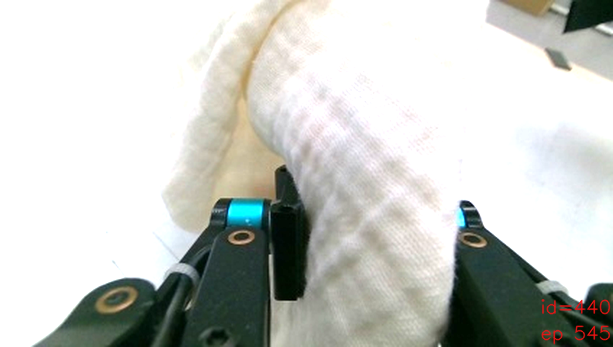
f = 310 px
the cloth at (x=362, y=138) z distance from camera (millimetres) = 63
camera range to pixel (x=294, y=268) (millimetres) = 80
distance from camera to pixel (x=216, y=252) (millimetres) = 70
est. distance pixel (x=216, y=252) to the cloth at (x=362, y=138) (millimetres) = 40
